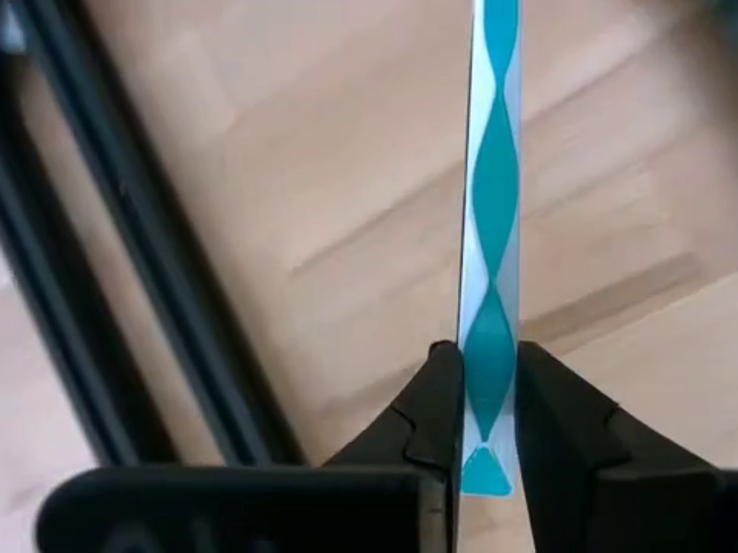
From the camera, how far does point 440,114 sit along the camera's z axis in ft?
0.607

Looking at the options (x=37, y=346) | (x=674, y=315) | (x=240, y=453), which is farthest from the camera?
(x=37, y=346)

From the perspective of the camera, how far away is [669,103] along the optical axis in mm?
161

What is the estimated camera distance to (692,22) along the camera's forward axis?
0.519 feet

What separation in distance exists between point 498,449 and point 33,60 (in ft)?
0.799

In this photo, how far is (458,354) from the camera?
3.80 inches

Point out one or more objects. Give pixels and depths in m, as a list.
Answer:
- teal-and-white striped straw (488,200): 0.096 m

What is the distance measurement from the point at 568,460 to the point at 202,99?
20.5 cm

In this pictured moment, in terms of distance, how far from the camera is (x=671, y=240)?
161 millimetres

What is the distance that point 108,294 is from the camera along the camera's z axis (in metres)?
0.221

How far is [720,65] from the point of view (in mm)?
155

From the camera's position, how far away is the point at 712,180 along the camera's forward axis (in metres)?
0.157

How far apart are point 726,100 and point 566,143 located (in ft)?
0.175

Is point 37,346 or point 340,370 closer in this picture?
point 340,370

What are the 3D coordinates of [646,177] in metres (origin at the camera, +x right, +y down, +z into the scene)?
(0.096, -0.035, 0.164)

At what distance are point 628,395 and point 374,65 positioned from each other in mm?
154

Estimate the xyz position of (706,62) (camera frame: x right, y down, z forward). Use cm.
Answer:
(11.4, -7.3, 15.7)

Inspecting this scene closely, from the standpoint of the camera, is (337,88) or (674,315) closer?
(674,315)
